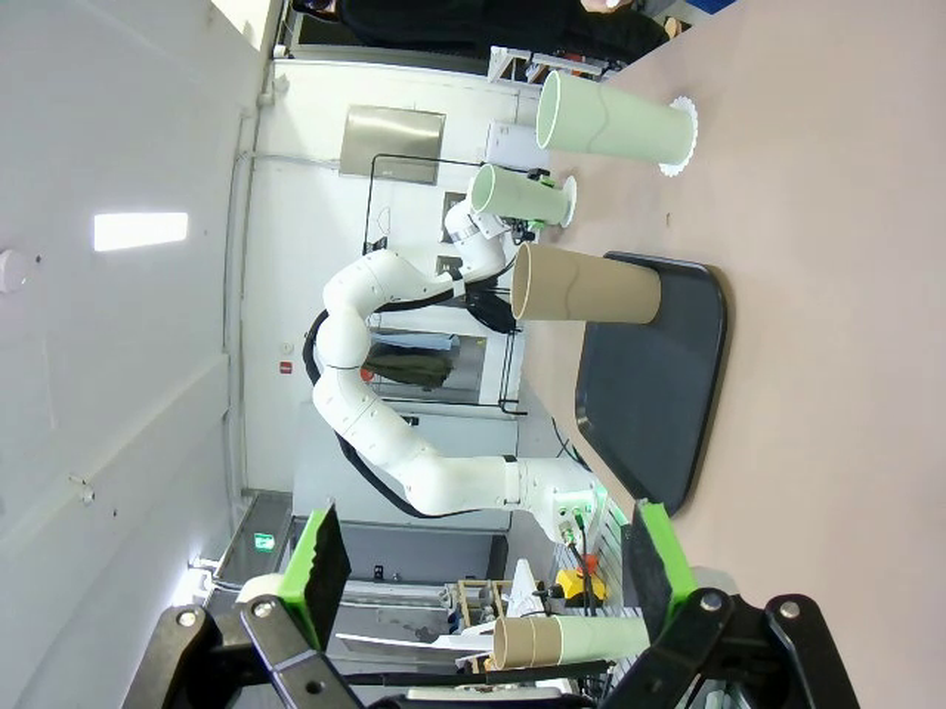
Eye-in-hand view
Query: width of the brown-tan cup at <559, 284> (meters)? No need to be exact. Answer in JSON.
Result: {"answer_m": 0.07}
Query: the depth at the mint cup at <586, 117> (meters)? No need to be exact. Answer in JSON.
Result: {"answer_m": 0.48}
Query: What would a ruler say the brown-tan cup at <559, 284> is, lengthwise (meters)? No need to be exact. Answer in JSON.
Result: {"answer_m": 0.17}
